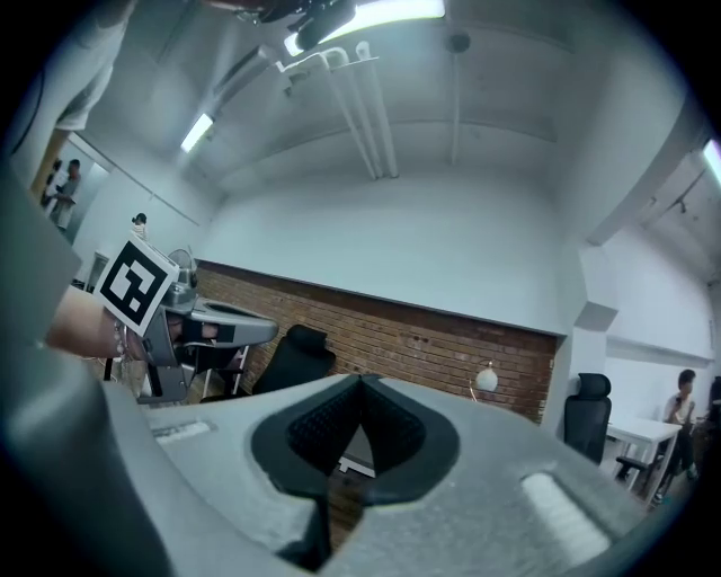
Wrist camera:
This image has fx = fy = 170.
<question>Tell me: pixel column 353, row 328 or pixel column 304, row 154, which is nearer the camera?</question>
<answer>Pixel column 353, row 328</answer>
<question>I'd like to know which is nearer the camera: pixel column 434, row 372 or pixel column 368, row 145.</question>
<answer>Pixel column 434, row 372</answer>
<question>Depth-wise, which is further back, pixel column 372, row 183 or pixel column 291, row 404?</question>
<answer>Pixel column 372, row 183</answer>
<question>what depth is pixel column 321, row 198 at
Give it in feet. Round it.</question>
<answer>6 feet</answer>
<question>Pixel column 353, row 328 to pixel column 291, row 404, how far, in feet? Round it.</question>
<answer>5 feet</answer>
